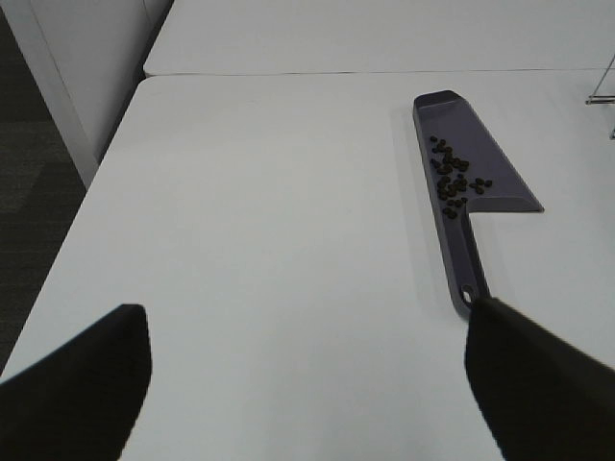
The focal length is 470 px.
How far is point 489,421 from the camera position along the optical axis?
0.358 feet

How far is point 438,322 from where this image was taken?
16.64 inches

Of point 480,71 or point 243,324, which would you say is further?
point 480,71

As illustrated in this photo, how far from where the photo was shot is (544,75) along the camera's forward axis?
0.699m

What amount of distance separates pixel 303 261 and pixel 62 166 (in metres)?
1.478

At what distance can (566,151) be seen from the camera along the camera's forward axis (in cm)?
58.4

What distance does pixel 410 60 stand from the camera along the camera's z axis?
740 millimetres

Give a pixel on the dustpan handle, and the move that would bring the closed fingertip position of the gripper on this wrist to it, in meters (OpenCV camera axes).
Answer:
[467,279], offset (0.150, 0.033, 0.322)

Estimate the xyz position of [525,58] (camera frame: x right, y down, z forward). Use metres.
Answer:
(0.338, -0.233, 0.736)

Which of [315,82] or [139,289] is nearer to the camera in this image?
[139,289]

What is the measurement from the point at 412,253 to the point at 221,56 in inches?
18.54

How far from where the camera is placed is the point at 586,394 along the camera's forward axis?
8.1 cm

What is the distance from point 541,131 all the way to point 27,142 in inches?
69.05

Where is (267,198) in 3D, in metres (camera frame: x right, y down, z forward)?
(-0.043, -0.013, 0.535)

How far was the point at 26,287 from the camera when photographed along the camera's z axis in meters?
1.331

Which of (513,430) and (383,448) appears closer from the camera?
(513,430)

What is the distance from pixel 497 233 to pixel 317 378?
0.242 meters

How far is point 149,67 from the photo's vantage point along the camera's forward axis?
29.02 inches
